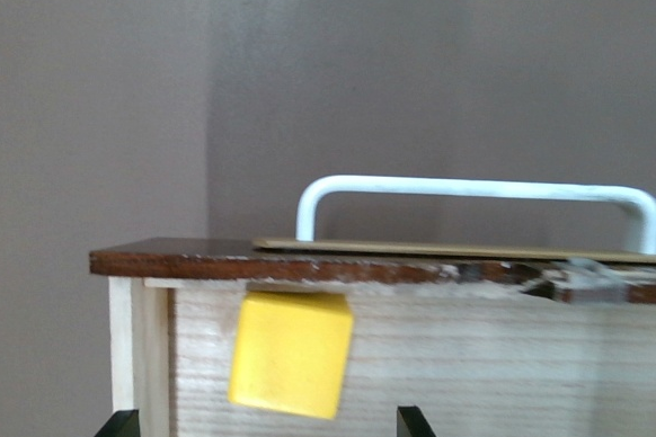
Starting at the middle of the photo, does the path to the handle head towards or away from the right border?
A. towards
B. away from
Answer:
A. towards
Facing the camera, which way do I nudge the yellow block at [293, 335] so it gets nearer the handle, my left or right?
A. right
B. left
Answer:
B. left
